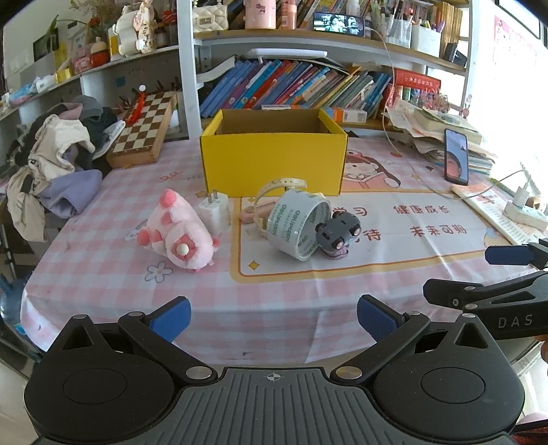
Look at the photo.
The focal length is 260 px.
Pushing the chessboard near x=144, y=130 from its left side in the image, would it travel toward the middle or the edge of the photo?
the middle

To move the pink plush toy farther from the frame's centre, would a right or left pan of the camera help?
right

